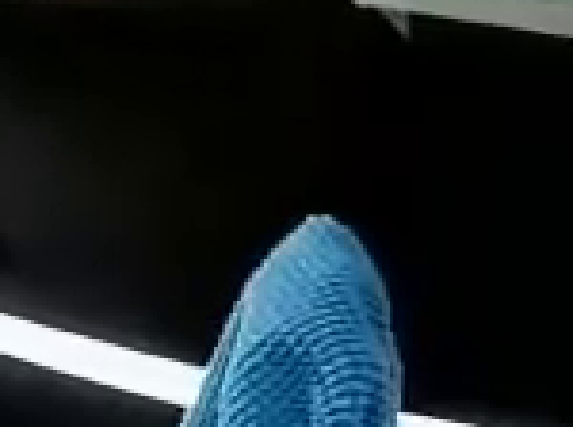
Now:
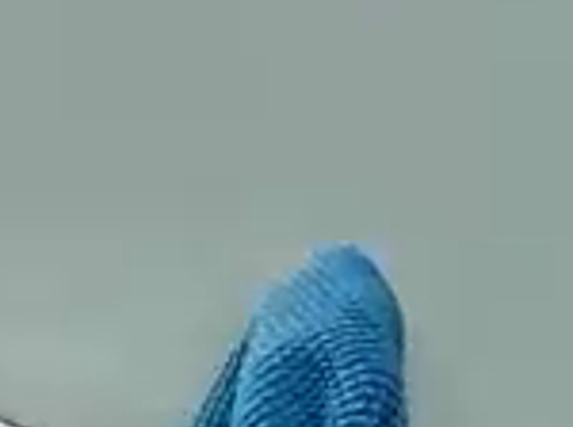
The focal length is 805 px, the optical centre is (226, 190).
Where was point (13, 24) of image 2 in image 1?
out of view
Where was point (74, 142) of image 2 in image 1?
out of view
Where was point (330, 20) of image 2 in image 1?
out of view
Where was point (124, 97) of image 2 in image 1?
out of view
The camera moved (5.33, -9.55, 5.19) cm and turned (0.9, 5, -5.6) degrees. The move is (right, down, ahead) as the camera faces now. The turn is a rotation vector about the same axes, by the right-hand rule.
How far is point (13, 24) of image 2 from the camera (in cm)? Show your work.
Same point in image 1: out of view, so can't triangulate
Depth ≈ 20.4 cm
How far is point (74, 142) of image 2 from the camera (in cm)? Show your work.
Same point in image 1: out of view, so can't triangulate
Depth ≈ 18.0 cm
